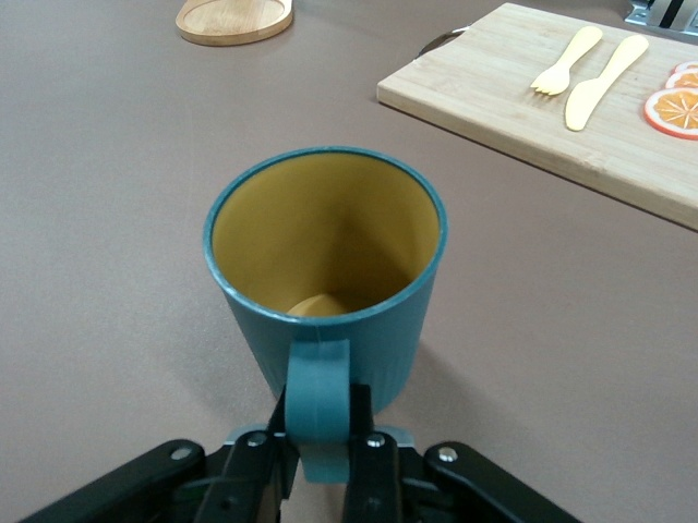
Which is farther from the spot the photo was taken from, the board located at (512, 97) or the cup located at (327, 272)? board
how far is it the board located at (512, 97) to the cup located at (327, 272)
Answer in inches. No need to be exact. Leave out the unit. 9
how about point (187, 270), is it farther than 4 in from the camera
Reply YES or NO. YES
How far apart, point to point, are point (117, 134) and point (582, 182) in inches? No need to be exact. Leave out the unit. 15
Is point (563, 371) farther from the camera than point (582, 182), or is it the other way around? point (582, 182)
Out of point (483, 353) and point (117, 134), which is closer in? point (483, 353)
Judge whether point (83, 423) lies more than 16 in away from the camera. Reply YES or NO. NO
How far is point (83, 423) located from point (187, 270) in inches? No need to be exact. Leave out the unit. 4
